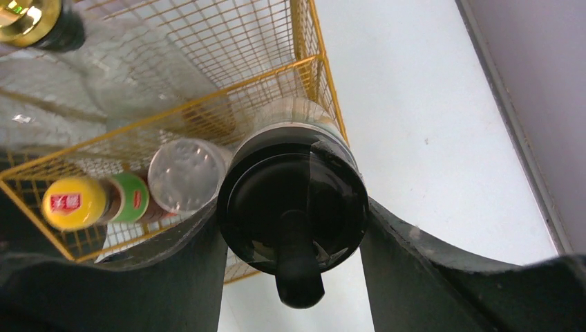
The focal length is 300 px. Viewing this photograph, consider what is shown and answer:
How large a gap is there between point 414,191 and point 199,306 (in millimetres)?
358

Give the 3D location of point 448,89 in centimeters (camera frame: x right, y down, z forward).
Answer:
(20.8, -10.5, 40.0)

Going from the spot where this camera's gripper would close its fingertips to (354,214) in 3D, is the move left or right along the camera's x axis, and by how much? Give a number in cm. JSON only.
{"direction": "right", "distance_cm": 2.4}

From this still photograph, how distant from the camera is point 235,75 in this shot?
407mm

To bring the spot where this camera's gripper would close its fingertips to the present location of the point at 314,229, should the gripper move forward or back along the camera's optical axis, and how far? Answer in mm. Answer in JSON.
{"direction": "back", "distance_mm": 33}

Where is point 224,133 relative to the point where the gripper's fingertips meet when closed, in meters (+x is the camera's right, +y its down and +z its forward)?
(-0.084, -0.057, 0.206)

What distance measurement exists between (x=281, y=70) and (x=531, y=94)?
14.30 inches

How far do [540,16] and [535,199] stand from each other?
0.227 meters

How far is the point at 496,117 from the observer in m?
0.398

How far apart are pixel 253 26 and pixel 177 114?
0.245 meters

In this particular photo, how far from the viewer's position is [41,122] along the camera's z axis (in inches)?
7.75

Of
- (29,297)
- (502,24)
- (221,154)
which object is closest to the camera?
(29,297)

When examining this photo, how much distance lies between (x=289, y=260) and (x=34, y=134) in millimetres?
213

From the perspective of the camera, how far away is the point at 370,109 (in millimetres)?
403

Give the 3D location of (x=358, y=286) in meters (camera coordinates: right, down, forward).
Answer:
(0.085, 0.160, 0.398)

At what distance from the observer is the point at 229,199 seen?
115 mm

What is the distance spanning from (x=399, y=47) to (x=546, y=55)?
0.167 meters

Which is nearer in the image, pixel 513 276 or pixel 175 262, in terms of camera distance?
pixel 513 276

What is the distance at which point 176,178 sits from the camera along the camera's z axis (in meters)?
0.221

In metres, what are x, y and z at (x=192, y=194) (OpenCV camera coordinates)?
(-0.076, 0.020, 0.221)

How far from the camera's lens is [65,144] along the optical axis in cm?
22.3

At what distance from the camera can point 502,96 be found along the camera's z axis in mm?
399

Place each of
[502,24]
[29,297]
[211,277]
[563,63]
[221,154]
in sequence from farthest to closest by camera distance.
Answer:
[502,24] → [563,63] → [221,154] → [211,277] → [29,297]

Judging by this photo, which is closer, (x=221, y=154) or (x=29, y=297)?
(x=29, y=297)

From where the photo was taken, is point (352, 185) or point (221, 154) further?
point (221, 154)

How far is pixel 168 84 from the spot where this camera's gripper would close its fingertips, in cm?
11.8

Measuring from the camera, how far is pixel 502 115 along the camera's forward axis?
0.398m
